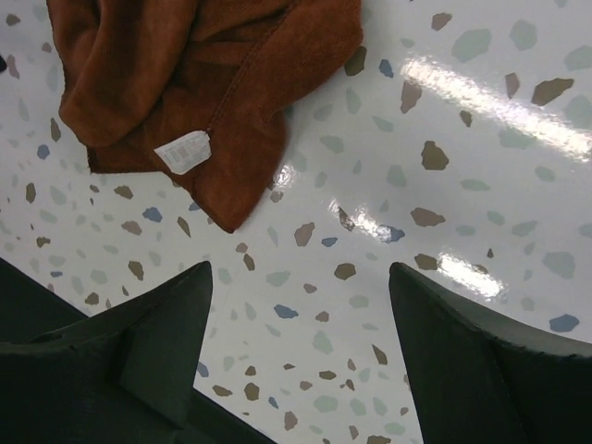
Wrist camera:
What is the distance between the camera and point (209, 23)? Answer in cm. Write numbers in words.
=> twenty centimetres
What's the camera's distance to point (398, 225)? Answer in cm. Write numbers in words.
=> twenty-four centimetres
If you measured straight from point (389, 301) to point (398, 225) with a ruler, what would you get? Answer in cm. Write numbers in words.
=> six centimetres
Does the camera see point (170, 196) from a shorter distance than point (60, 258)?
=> yep
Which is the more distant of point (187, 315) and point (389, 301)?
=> point (389, 301)
